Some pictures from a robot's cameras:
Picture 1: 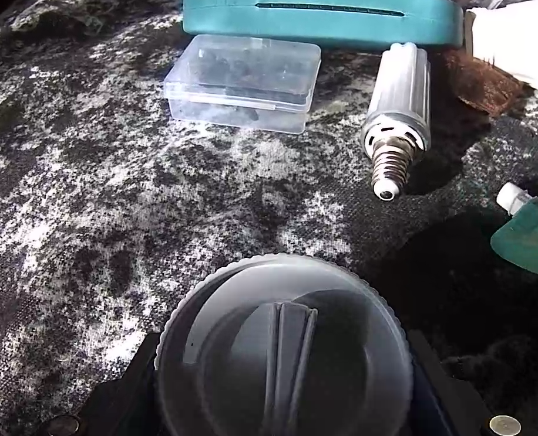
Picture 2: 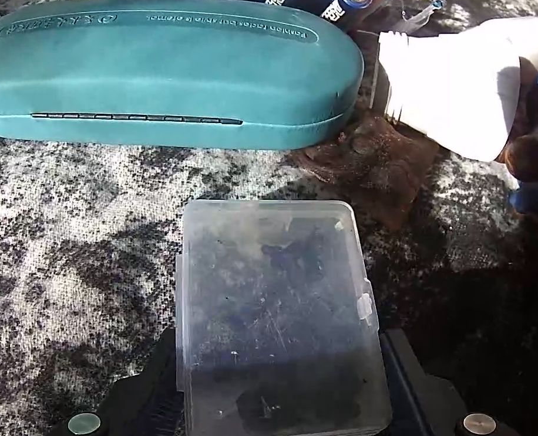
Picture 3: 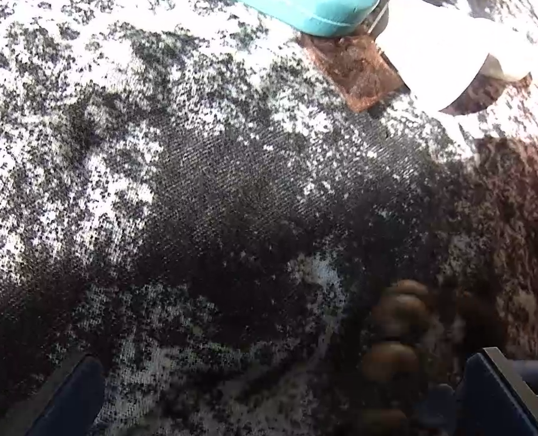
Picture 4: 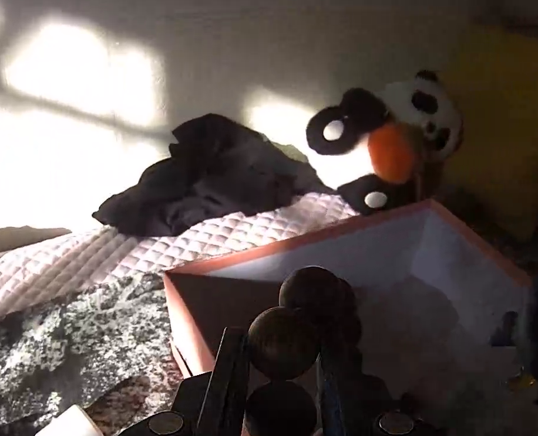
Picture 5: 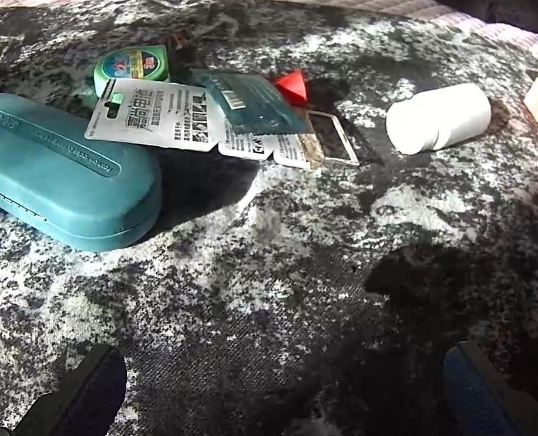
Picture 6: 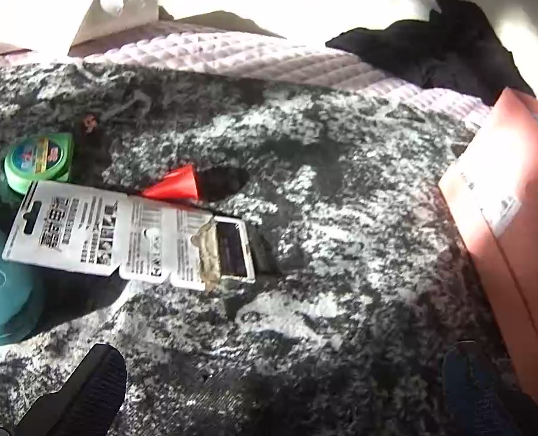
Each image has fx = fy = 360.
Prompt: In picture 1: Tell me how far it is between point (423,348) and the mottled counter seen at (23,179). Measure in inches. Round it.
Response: 7

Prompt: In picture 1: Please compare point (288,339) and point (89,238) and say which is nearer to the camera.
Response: point (288,339)

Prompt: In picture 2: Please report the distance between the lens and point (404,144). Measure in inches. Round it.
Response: 7

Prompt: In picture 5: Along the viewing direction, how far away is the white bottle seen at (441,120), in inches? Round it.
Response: 11

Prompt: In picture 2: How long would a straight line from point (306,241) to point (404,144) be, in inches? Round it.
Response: 3

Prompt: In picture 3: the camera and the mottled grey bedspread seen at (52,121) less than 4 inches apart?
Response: no

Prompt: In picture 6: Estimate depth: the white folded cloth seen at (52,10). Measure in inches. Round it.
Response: 16

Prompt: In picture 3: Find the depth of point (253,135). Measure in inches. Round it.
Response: 7

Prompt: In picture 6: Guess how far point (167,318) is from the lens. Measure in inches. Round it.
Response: 10

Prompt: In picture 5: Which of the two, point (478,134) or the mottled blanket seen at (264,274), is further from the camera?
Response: point (478,134)

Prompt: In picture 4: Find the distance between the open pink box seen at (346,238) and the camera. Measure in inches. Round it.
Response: 18

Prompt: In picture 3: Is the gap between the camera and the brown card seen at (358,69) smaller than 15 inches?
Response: yes

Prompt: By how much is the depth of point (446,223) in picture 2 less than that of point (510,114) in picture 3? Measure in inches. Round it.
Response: 6

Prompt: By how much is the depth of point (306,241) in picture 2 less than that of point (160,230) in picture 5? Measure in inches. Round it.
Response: 4

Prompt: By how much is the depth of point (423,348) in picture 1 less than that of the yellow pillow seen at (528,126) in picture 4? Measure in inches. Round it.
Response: 21

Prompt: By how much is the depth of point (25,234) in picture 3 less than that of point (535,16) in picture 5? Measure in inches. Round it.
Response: 15

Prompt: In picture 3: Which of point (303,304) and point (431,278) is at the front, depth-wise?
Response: point (303,304)

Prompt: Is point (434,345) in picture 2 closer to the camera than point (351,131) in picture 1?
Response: yes

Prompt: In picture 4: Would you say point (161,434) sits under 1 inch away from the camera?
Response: no

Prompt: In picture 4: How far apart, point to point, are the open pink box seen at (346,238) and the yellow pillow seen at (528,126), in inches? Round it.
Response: 17

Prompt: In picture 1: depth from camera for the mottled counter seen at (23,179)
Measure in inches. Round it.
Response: 7

